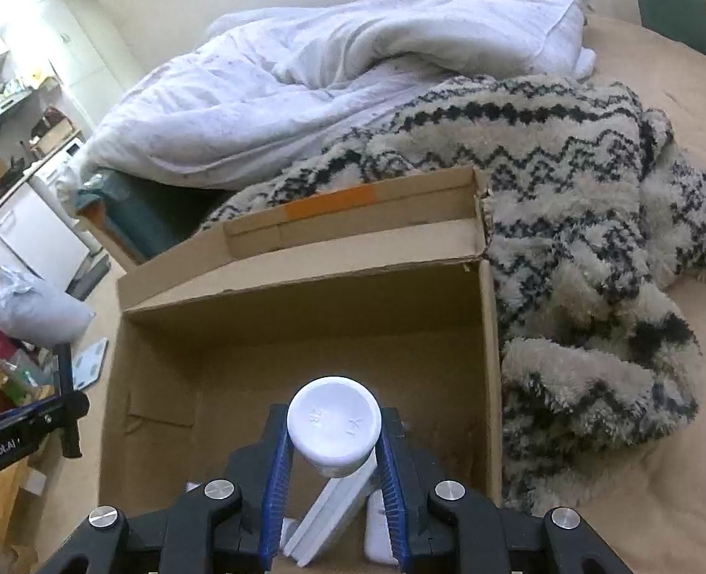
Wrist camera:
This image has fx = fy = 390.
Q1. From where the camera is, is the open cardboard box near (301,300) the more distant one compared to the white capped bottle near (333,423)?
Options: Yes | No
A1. Yes

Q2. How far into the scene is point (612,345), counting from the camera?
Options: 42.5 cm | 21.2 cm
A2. 21.2 cm

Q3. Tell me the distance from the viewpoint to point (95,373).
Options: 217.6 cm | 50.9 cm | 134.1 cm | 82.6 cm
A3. 134.1 cm

